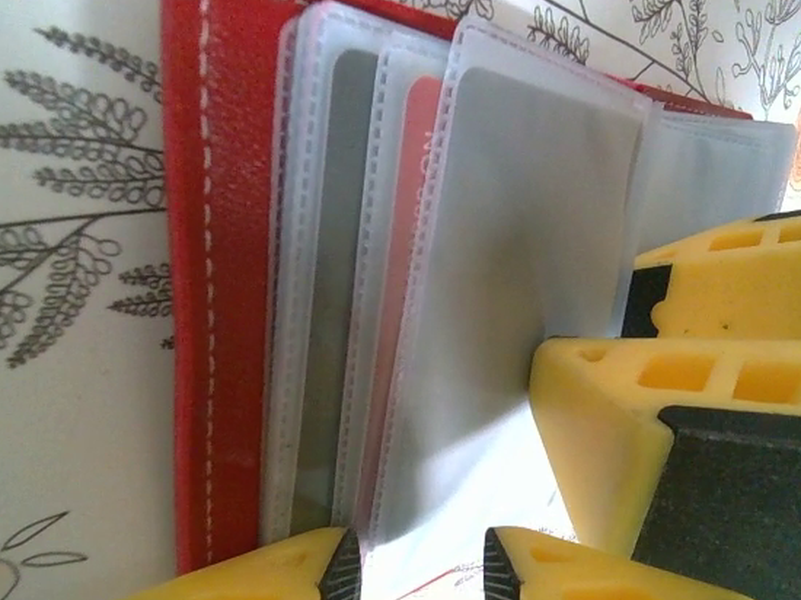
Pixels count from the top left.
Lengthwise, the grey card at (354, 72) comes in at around 0.068 m.
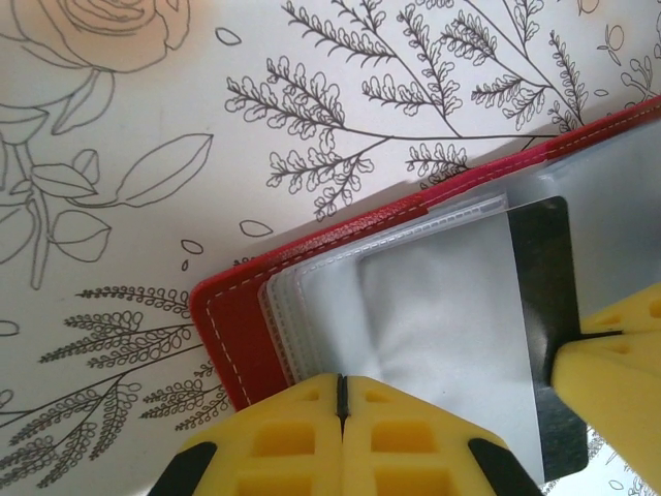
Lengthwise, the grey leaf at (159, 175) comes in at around 0.021 m.
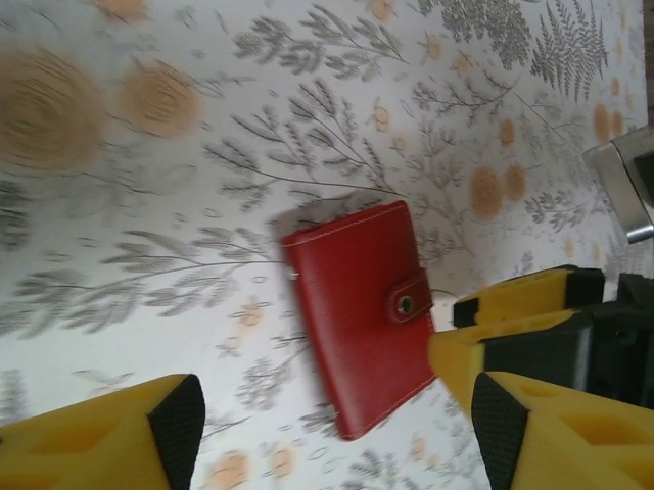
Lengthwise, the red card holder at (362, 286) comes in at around 0.104 m.
